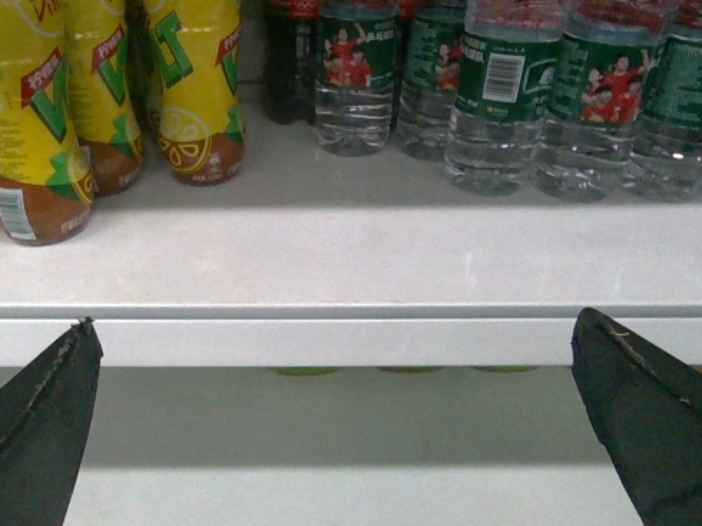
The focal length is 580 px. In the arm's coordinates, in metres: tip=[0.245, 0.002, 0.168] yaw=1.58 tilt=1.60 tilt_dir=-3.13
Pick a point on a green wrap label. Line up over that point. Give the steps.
Green wrap label: at (505, 75)
Spot straight below the gripper: below the image
Offset right in the image ≈ 0.140 m
Offset up in the image ≈ 0.305 m
Image right, in the arm's axes = (cos(yaw), sin(yaw)) = (cos(1.58), sin(1.58)) = (-0.009, 1.000)
Image up, in the arm's axes = (-sin(yaw), cos(yaw)) = (-1.000, -0.009)
Move = offset right × image right + offset up × image up = 0.140 × (-0.009, 1.000) + 0.305 × (-1.000, -0.009) = (-0.306, 0.137) m
Goal = tip + move = (0.245, 0.002) + (-0.306, 0.137) = (-0.061, 0.139) m
Length of the move = √((-0.306)² + 0.137²) = 0.335 m
Lined up to begin with (within 0.02 m)? 0.335 ≥ 0.02, so no
